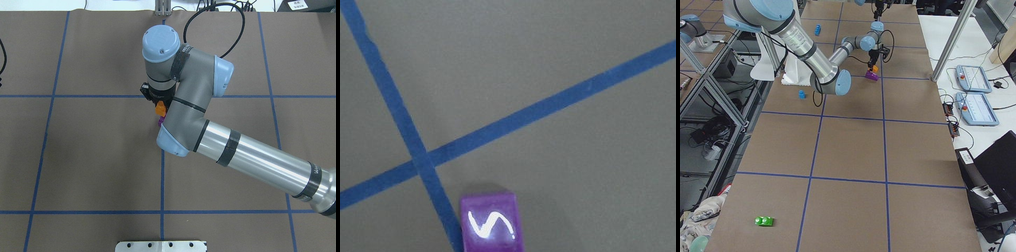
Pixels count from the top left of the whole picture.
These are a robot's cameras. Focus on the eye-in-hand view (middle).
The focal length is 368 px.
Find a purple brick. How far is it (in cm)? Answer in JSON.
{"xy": [491, 227], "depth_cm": 19.6}
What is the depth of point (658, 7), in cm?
22.1
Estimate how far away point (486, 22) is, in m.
0.22
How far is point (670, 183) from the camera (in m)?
0.22
